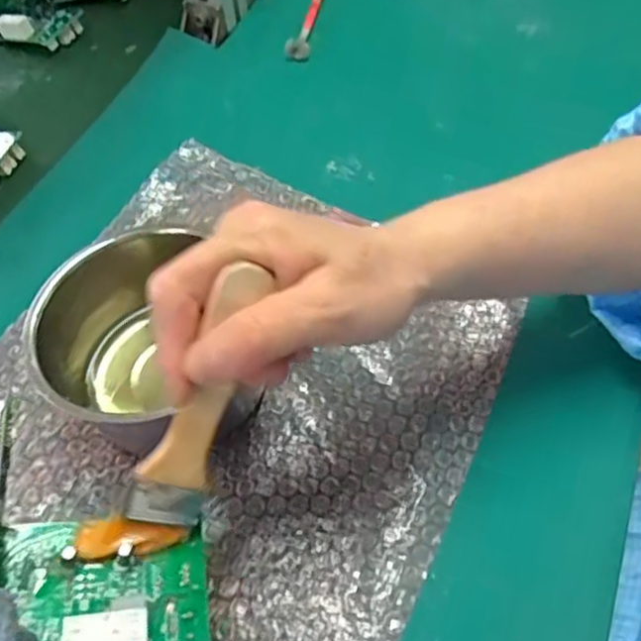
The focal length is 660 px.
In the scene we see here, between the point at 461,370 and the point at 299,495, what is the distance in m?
0.119

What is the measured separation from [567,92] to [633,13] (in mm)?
104

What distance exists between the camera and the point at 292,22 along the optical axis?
0.662m

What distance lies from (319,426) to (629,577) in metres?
0.186

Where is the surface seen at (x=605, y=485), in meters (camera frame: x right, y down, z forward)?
(0.149, 0.086, 0.337)

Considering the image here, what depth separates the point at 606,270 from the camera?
12.36 inches

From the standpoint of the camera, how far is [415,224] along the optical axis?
27.6 cm

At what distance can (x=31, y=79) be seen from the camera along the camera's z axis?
60.1cm

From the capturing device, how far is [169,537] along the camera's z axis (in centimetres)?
27.8

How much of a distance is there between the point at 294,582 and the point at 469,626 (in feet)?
0.284

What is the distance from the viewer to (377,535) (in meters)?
0.334

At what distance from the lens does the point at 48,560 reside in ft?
0.870

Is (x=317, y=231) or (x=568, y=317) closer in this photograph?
(x=317, y=231)

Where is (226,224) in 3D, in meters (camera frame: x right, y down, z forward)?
(-0.034, -0.035, 0.240)

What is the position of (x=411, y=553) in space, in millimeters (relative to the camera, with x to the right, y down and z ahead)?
(46, 116, 328)

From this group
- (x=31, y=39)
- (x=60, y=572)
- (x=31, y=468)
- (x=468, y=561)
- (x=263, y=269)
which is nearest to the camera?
(x=263, y=269)

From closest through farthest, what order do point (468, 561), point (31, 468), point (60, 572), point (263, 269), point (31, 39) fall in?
point (263, 269), point (60, 572), point (468, 561), point (31, 468), point (31, 39)

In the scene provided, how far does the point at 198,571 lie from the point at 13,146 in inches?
15.54

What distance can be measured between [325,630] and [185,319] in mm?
174

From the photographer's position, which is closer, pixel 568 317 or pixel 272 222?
pixel 272 222

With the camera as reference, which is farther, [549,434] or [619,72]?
[619,72]

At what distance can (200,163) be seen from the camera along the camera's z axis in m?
0.497

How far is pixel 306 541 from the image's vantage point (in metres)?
0.337
